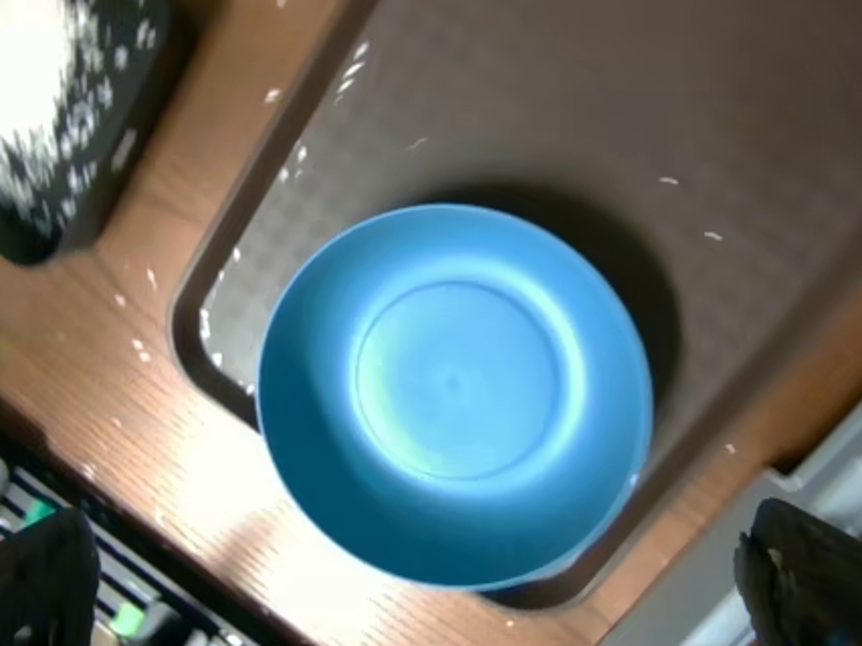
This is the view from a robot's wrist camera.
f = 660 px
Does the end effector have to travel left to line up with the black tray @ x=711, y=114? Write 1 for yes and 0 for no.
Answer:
0
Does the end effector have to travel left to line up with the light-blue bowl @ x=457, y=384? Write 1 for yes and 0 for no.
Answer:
0
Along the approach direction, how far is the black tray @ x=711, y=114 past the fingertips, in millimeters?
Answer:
Roughly 278mm.
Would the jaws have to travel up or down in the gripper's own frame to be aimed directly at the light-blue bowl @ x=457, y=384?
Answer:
Down.
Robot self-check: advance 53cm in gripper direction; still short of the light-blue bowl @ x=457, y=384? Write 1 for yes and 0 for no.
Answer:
0
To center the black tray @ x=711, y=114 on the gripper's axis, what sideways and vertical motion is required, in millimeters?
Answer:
154mm to the right and 29mm up.
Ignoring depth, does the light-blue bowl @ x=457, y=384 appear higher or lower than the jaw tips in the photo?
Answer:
Higher.
